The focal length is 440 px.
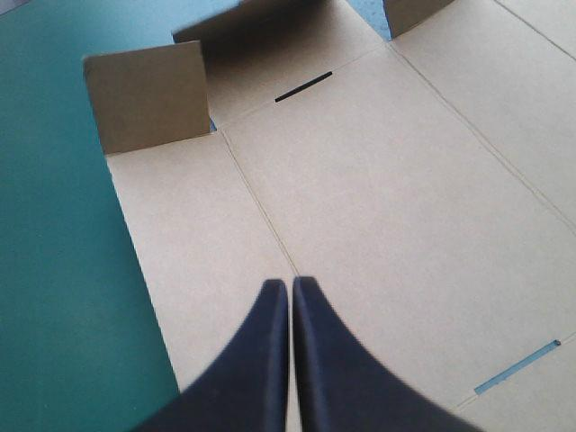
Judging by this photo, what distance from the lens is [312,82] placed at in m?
0.412

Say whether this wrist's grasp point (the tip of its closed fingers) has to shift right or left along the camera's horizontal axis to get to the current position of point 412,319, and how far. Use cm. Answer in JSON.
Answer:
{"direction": "right", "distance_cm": 8.2}

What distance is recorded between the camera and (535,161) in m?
0.330

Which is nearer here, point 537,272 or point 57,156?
point 537,272

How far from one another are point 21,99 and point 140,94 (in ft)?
0.663

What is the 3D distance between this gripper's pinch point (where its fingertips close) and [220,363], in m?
0.044

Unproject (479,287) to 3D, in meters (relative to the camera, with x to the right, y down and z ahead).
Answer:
(0.127, 0.061, 0.292)

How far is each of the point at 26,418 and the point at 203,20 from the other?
0.333 meters

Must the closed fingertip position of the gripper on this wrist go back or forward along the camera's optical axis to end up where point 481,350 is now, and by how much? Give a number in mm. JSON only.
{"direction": "forward", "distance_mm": 154}

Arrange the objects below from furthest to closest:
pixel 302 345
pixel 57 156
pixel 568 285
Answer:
pixel 57 156 > pixel 568 285 > pixel 302 345

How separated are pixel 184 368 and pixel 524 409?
20.9 centimetres

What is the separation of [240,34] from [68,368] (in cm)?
33.7

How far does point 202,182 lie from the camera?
1.241 feet

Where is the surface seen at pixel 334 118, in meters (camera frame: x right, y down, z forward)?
(0.043, -0.066, 0.386)

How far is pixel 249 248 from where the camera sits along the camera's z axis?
0.339 meters

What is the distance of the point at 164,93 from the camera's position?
36.6 centimetres

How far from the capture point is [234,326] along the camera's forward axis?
0.312m

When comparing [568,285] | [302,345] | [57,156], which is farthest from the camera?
[57,156]

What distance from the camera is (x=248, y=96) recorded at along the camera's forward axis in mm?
418

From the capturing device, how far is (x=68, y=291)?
0.354 metres

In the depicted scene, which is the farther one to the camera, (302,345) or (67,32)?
(67,32)

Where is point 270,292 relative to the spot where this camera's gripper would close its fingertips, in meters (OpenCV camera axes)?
(-0.005, -0.008, -0.015)

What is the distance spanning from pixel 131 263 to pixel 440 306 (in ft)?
0.767

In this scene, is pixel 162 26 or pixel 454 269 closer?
pixel 454 269

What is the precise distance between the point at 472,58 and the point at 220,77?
23.2 cm

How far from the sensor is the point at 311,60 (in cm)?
42.6

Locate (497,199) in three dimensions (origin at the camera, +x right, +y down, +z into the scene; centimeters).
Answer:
(15.2, 0.4, 32.1)
